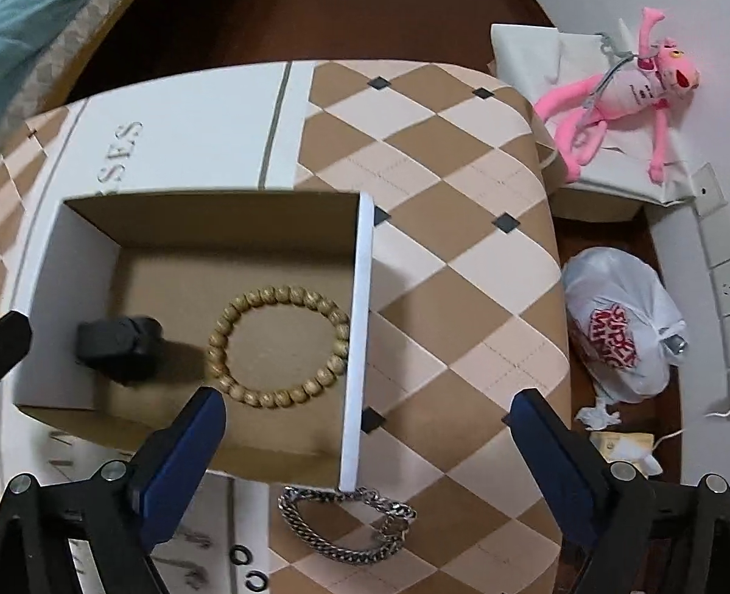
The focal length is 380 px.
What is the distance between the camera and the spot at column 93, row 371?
The camera is 7.7 inches from the spot at column 93, row 371.
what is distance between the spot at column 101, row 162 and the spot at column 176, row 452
It's about 11.3 inches.
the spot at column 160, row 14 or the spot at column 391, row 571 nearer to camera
The spot at column 391, row 571, it seems.
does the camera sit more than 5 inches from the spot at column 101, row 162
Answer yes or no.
yes
